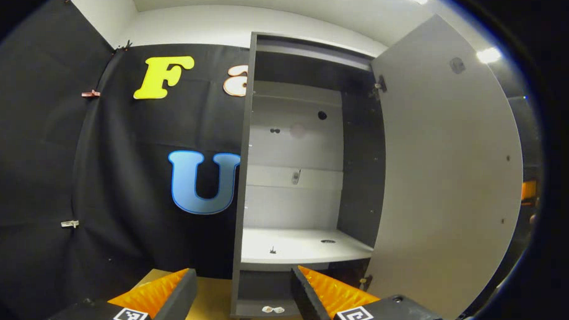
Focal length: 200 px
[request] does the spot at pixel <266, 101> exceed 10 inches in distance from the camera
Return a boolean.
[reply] True
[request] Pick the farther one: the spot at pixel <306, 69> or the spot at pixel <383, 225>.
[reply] The spot at pixel <306, 69>.
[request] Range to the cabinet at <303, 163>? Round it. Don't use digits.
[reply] Twenty-seven inches.
